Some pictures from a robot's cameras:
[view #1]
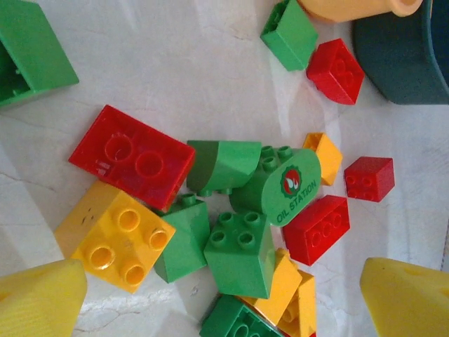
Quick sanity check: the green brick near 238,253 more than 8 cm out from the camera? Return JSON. {"answer": true}
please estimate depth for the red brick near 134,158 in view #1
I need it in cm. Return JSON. {"answer_cm": 12.6}
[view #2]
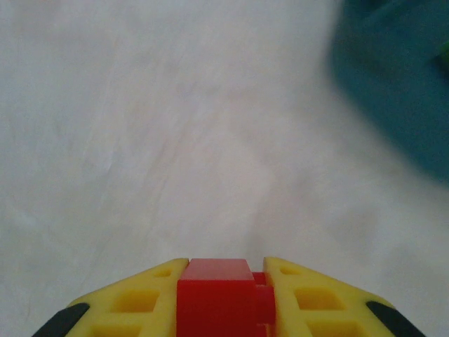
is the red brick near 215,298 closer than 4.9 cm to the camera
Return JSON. {"answer": false}
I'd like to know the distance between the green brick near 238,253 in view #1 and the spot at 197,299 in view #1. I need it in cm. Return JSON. {"answer_cm": 6.0}
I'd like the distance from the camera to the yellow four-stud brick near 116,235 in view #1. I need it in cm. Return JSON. {"answer_cm": 10.5}
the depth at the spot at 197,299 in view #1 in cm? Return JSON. {"answer_cm": 18.0}
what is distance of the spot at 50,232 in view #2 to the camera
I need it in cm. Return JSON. {"answer_cm": 17.6}
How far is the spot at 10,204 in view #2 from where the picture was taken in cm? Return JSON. {"answer_cm": 18.3}
